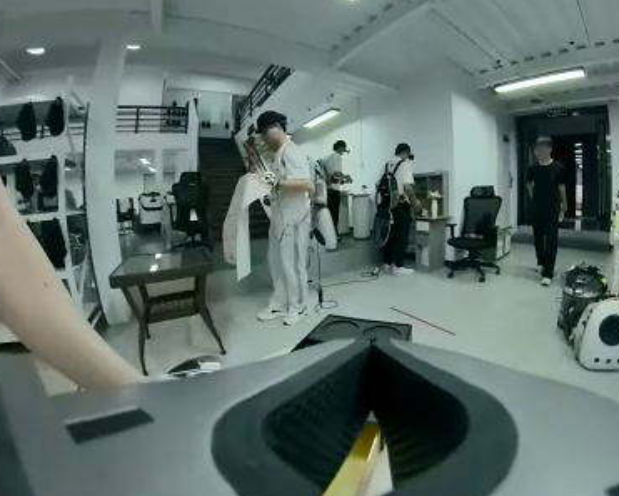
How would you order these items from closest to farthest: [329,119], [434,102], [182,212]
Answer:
[434,102]
[182,212]
[329,119]

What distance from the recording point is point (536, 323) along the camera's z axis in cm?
138.0

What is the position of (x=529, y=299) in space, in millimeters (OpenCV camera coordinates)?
(1933, 539, 1713)

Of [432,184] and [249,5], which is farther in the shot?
[432,184]

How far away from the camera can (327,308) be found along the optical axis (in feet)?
7.515

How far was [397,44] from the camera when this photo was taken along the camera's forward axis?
2218mm

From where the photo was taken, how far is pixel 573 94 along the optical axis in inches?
79.99

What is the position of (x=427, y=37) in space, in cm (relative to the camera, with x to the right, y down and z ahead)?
(117.5, -231.7, 198.5)

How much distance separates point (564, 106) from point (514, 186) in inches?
67.95

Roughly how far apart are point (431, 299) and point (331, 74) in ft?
9.610

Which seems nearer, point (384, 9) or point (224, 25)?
point (384, 9)

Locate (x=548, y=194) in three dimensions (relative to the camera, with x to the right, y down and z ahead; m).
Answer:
(2.430, -0.507, 1.814)

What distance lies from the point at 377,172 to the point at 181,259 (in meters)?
3.173

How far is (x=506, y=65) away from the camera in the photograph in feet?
7.004

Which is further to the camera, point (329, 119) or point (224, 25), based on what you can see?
point (329, 119)

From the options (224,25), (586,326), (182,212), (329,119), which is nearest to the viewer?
(586,326)

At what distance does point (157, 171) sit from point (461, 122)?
7372mm

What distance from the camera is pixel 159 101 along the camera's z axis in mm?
6094

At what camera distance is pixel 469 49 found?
201.9 centimetres

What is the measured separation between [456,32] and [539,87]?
1943 mm

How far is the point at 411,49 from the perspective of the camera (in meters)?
2.277

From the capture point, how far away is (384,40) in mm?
2192

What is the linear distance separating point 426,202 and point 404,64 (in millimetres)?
1942
